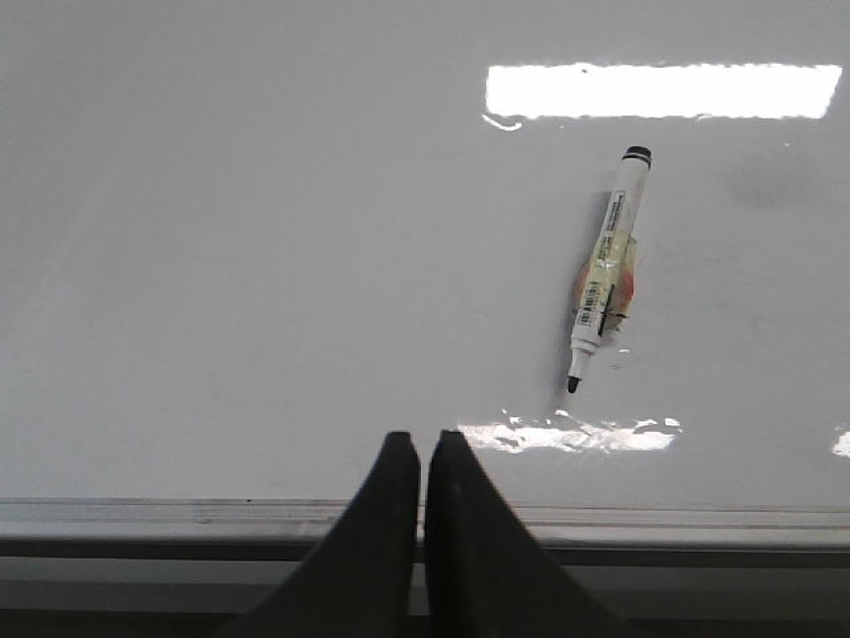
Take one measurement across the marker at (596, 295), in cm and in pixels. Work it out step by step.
Actual span ≈ 13.5 cm
Opposite edges: (569, 390), (641, 147)
Span in pixels = √((641 - 569)² + (390 - 147)²) = 253 px
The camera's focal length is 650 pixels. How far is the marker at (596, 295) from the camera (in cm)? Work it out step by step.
Distance from the camera = focal length · actual span / span in pixels = 650 · 13.5 / 253 = 34.7 cm
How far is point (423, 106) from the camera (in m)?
0.394
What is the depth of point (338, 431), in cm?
33.7
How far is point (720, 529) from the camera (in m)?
0.328
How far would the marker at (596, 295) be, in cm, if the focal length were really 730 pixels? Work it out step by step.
Distance from the camera = focal length · actual span / span in pixels = 730 · 13.5 / 253 = 39.0 cm
